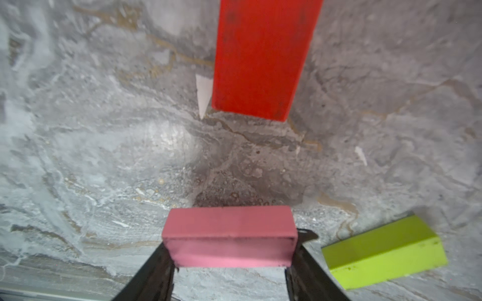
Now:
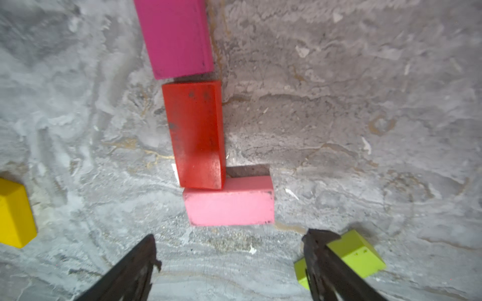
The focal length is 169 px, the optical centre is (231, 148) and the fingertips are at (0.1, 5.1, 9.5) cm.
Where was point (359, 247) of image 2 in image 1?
[428, 237]
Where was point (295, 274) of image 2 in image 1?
[324, 260]
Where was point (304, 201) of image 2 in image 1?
[372, 169]
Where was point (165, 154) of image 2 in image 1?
[189, 53]
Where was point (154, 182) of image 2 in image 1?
[160, 104]
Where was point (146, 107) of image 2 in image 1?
out of view
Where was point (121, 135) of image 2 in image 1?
out of view
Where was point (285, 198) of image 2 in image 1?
[350, 160]
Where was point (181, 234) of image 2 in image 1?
[184, 195]
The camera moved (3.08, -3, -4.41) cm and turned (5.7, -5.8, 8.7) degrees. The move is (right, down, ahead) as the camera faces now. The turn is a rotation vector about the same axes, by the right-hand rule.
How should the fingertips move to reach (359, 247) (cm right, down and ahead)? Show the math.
Match in image 1: (428, 237)
Lens distortion: small
Corrected for the turn = (428, 237) rotated by (-5.7, 5.8, -8.7) degrees = (503, 236)
Shift in x = 503 - 359 = 144 px
Pixels from centre = 503 - 231 = 272 px
Depth = (focal length * move right - pixels from centre * move ahead) / shift = (169 * 3.08 - 272 * (-4.41)) / 144 = (520.52 - (-1199.52)) / 144 = 1720.04 / 144 = 11.9 cm
Right of the camera: about 9.1 cm
Down from the camera: about 6.5 cm
Offset = (right, down, depth) - fingertips = (9.1, 6.5, 11.9) - (0.1, 5.1, 9.5) = (9.0, 1.4, 2.4) cm
Would the fingertips close on that exact spot? no
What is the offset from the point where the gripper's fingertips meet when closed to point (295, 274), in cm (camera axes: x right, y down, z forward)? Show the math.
Match in image 1: (324, 260)
Lens distortion: small
Corrected for the turn = (324, 260) rotated by (-5.7, 5.8, -8.7) degrees = (376, 276)
Shift in x = 376 - 295 = 81 px
Pixels from centre = 376 - 231 = 145 px
Depth = (focal length * move right - pixels from centre * move ahead) / shift = (169 * 3.08 - 145 * (-4.41)) / 81 = (520.52 - (-639.45)) / 81 = 1159.97 / 81 = 14.3 cm
Right of the camera: about 5.5 cm
Down from the camera: about 9.9 cm
Offset = (right, down, depth) - fingertips = (5.5, 9.9, 14.3) - (0.1, 5.1, 9.5) = (5.4, 4.8, 4.8) cm
Would the fingertips close on that exact spot? no
